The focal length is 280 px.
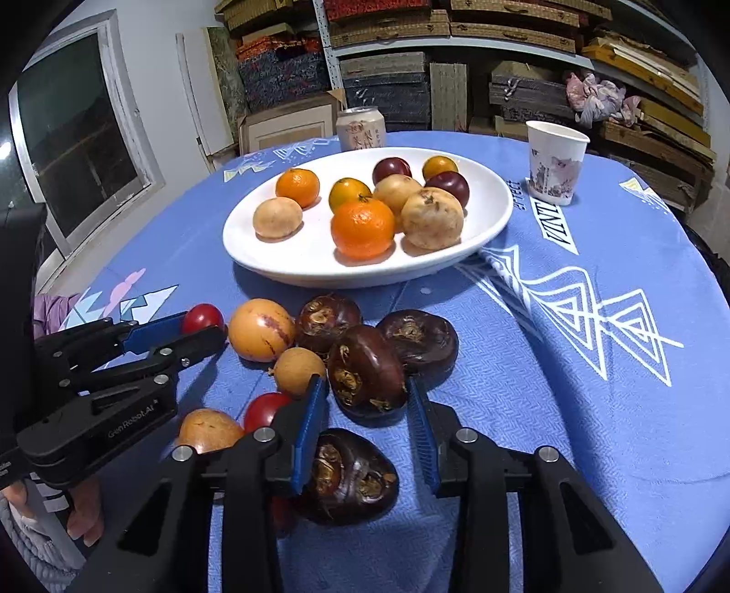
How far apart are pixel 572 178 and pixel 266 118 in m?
1.478

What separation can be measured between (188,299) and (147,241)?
0.265 m

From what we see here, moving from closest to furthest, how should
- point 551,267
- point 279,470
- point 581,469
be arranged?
point 279,470
point 581,469
point 551,267

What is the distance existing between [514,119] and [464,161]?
40.34 inches

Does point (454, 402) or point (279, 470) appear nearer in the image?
point (279, 470)

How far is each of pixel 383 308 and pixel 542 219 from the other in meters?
0.188

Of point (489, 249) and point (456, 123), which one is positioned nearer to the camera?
point (489, 249)

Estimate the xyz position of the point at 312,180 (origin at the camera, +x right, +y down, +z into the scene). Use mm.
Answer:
(-56, -134, 262)

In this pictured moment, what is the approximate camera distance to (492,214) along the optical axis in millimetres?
197

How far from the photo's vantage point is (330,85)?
1051 mm

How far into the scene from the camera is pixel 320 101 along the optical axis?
1034mm

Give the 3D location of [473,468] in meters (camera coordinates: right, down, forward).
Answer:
(0.028, 0.041, 0.061)

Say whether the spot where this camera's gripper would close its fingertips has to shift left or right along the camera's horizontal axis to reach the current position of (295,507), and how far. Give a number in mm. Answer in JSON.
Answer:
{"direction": "left", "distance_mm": 31}

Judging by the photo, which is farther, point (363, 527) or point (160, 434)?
point (160, 434)

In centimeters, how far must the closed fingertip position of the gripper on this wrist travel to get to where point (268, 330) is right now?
6.3

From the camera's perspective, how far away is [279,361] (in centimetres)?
13.3

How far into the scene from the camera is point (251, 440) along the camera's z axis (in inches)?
2.80

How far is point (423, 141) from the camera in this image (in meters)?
0.409

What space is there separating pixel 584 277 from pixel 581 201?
16.0cm

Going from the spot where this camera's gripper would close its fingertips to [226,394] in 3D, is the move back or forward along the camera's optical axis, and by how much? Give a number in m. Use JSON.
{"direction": "forward", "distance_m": 0.020}

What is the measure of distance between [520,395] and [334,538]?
4.43 inches

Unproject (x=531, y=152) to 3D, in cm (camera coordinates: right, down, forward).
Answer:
(17.9, -17.3, 23.1)

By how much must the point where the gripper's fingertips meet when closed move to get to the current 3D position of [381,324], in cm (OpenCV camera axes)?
(0.7, -3.0, 1.5)

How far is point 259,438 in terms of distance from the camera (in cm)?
7.3

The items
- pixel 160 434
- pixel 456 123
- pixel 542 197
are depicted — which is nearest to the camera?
pixel 160 434

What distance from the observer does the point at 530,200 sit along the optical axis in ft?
0.832

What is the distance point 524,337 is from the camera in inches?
5.79
